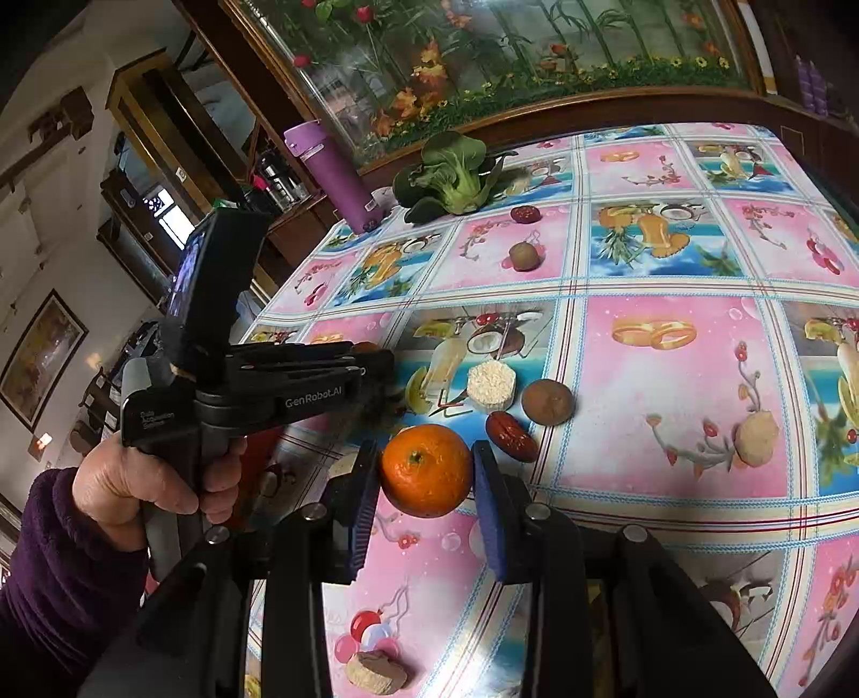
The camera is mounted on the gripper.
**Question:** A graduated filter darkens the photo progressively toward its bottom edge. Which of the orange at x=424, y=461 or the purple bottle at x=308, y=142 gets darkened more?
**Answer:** The orange

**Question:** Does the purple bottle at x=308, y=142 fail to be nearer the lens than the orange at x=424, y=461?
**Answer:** Yes

